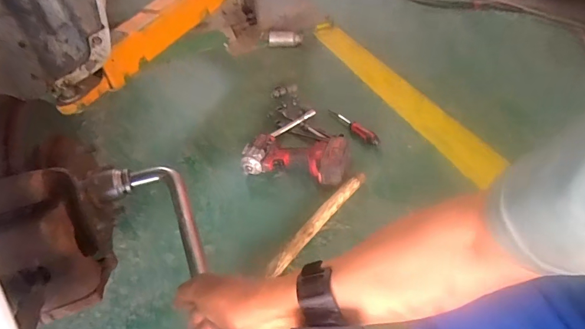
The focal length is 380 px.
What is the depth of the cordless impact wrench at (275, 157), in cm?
98.7
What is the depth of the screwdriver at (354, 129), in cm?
109.5
